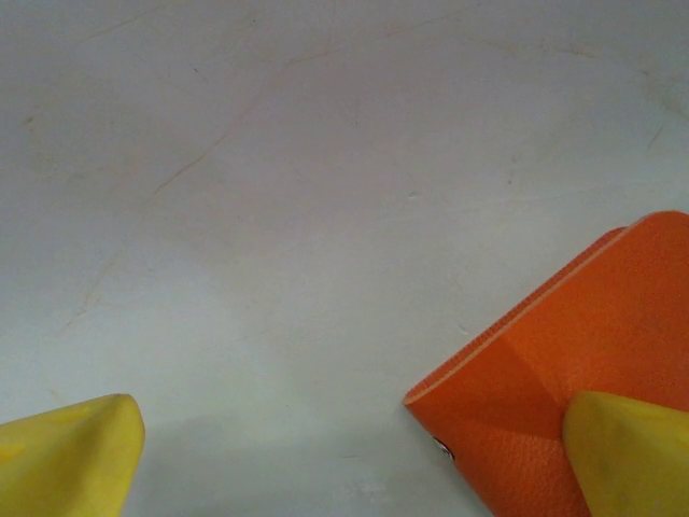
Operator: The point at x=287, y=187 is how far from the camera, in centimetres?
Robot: The distance from the camera to the point at x=287, y=187 is 11.2 cm.
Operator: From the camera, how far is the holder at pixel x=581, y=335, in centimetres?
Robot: From where the picture was taken, the holder at pixel x=581, y=335 is about 9.2 cm away.
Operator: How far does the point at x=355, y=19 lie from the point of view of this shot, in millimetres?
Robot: The camera sees the point at x=355, y=19 at a depth of 110 mm.
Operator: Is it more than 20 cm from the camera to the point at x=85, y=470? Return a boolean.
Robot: False
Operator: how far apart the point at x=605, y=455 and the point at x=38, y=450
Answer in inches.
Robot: Measured point to point, the point at x=605, y=455 and the point at x=38, y=450 are 3.9 in apart.
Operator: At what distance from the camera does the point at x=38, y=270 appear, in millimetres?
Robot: The depth of the point at x=38, y=270 is 122 mm.
